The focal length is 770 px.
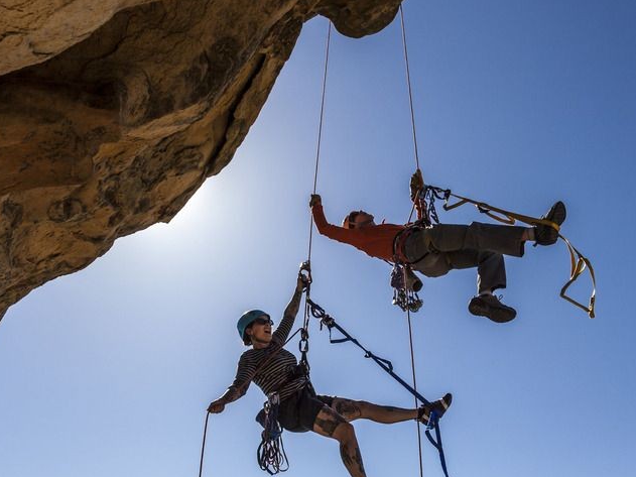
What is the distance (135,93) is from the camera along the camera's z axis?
4689 millimetres

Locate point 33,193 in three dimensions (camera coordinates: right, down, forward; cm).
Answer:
(-193, -31, 513)

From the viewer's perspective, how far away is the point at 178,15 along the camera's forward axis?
15.7ft

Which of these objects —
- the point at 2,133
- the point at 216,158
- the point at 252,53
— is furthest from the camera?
the point at 216,158

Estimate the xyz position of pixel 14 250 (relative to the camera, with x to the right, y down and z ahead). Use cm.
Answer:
(-229, 9, 567)

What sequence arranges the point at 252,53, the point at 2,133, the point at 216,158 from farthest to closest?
the point at 216,158
the point at 252,53
the point at 2,133

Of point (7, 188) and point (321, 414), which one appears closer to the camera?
point (7, 188)

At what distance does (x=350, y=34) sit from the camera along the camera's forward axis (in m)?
5.98

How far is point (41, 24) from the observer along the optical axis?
340 centimetres

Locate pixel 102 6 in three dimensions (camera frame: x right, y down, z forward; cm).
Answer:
(-97, -104, 343)

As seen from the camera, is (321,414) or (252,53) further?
(321,414)

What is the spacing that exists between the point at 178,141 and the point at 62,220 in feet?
3.58

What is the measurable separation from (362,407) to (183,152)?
2611mm

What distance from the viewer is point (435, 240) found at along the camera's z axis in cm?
639

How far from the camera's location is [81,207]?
5.57 meters

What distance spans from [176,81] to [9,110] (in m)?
1.05

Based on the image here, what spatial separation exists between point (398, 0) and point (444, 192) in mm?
1741

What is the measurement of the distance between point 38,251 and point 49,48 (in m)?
2.71

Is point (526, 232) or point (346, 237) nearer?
point (526, 232)

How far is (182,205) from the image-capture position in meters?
6.57

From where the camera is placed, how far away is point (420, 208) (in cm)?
687

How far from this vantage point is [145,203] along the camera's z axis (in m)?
6.19

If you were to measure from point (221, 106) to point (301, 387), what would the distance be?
2452mm
